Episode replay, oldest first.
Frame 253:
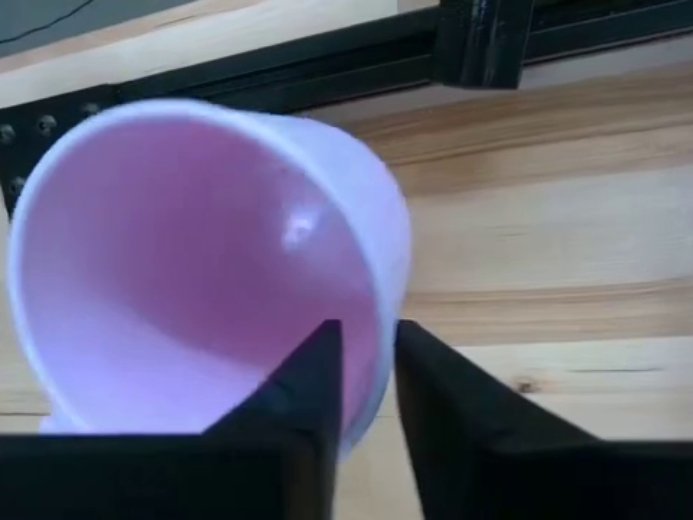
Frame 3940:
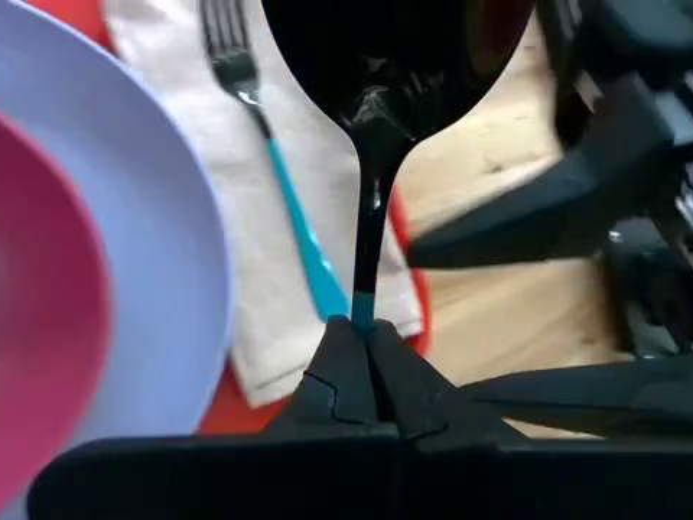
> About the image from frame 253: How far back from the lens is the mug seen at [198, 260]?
13.3 cm.
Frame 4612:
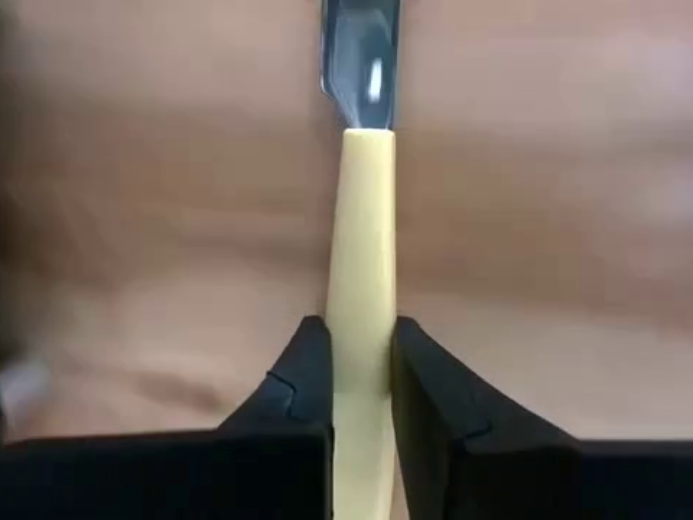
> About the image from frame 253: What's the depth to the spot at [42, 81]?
19.0 cm.
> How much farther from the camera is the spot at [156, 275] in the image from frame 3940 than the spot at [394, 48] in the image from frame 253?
9.5 cm.
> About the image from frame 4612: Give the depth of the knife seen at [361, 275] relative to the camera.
10.0 cm.
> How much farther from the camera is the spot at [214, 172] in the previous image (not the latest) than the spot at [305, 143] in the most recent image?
14.6 cm.
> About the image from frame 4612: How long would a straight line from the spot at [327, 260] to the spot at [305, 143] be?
2.7 cm.
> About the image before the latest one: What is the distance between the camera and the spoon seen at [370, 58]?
10.1 cm.
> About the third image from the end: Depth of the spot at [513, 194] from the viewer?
16.0 cm.
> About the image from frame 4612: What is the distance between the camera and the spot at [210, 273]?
11.8 cm.
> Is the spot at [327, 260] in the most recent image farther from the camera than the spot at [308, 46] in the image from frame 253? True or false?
False.
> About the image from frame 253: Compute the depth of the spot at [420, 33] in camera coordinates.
13.6 cm.
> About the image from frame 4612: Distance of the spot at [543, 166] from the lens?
9.6 cm.
